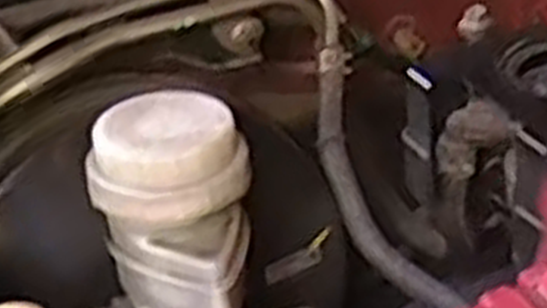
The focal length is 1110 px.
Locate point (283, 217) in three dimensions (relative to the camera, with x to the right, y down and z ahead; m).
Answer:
(0.007, 0.041, 0.715)

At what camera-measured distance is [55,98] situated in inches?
26.77

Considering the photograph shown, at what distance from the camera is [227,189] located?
0.558 metres

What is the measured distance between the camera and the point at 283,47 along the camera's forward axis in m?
0.708

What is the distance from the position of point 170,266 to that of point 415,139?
152 millimetres

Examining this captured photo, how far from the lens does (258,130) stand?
71.0 cm

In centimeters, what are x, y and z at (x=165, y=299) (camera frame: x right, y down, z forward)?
(-5.6, 7.6, 57.4)

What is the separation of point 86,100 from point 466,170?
237mm

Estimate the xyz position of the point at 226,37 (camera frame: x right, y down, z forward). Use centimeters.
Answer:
(-2.8, -6.8, 65.7)

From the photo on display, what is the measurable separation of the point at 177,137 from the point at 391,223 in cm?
21.0

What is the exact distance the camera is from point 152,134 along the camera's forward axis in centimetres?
55.3

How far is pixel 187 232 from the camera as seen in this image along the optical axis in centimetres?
55.2

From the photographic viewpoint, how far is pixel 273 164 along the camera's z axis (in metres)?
0.711

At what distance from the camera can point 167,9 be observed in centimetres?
63.7

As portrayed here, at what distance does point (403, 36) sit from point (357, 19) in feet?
0.180

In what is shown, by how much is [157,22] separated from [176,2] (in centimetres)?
2.2

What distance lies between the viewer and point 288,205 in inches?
28.15

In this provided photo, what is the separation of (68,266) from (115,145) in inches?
6.29
